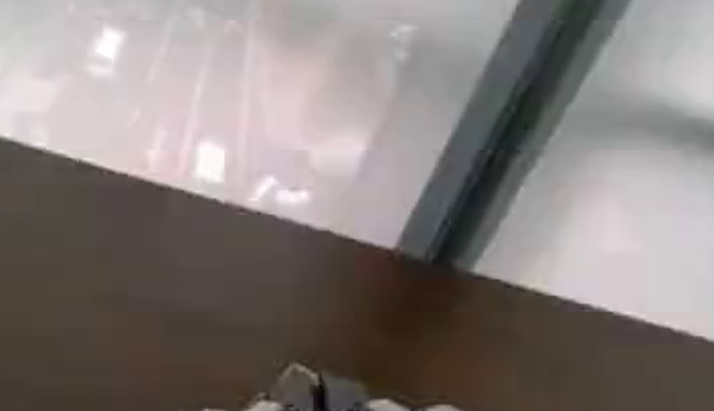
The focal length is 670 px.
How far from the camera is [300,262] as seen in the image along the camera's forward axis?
19.50 inches

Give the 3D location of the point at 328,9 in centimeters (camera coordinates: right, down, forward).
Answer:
(-2.8, -18.4, 63.3)

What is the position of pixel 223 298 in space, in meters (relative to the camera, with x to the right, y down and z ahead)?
(-0.088, 0.061, 0.429)

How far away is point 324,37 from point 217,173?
0.18m

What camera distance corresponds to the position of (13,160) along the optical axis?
1.532 feet

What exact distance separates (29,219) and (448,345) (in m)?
0.30

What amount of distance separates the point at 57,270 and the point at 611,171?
0.61 meters

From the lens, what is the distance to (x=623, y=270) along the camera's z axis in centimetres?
85.5

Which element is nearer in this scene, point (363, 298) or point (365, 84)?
point (363, 298)

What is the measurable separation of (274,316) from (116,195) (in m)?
0.15

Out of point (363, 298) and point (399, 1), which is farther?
point (399, 1)

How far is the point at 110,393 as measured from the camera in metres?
0.33

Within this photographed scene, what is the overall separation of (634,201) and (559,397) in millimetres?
399

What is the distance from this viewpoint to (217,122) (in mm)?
672

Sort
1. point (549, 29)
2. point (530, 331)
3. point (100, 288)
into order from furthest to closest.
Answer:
point (549, 29) > point (530, 331) > point (100, 288)

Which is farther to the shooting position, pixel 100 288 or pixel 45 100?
pixel 45 100

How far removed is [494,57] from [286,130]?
219 millimetres

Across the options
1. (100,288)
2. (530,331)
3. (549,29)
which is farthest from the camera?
(549,29)

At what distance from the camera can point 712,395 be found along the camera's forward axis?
55.3cm

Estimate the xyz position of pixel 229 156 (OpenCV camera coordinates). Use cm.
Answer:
(-13.4, -5.1, 69.1)

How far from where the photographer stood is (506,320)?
53.5cm

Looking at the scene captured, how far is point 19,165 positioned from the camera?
0.47 meters

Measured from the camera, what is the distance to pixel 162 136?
0.67 metres
